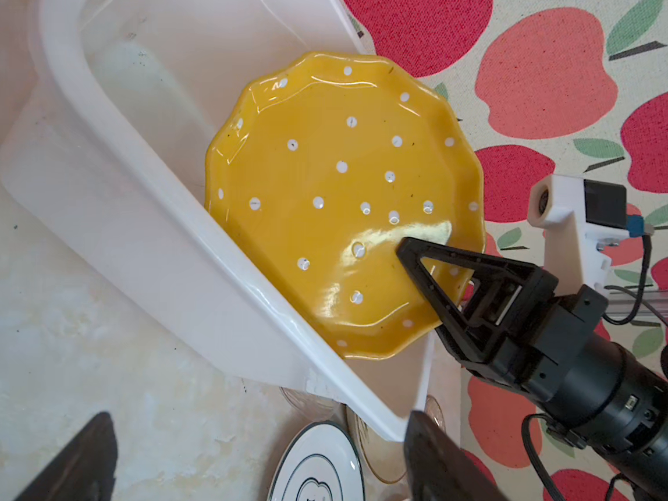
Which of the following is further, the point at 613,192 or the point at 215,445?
the point at 215,445

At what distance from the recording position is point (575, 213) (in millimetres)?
290

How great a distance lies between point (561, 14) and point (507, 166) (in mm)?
228

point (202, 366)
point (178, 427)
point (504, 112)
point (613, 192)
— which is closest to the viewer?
point (613, 192)

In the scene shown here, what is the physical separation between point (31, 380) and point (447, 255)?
294 mm

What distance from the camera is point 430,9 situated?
17.35 inches

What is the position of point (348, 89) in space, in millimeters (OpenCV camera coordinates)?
(9, -110, 282)

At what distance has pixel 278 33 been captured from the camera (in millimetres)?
306

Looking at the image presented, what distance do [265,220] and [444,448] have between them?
0.200 meters

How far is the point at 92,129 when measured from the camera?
130 millimetres

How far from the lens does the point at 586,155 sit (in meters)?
0.607

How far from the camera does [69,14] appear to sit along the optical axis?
127mm

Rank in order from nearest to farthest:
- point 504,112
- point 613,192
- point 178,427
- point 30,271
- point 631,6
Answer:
point 30,271
point 613,192
point 178,427
point 631,6
point 504,112

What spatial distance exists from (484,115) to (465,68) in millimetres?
82

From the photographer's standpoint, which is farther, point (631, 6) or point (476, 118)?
point (476, 118)

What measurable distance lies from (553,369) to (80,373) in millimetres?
302

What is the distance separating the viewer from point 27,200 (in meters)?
0.229

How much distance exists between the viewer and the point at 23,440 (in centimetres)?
23.6

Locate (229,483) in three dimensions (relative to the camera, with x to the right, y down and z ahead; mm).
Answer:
(-101, 202, 376)

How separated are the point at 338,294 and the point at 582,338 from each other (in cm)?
13.4

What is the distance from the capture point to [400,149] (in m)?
0.292

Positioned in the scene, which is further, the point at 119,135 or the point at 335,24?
the point at 335,24

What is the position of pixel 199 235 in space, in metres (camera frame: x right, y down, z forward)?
(-0.060, -0.006, 0.166)
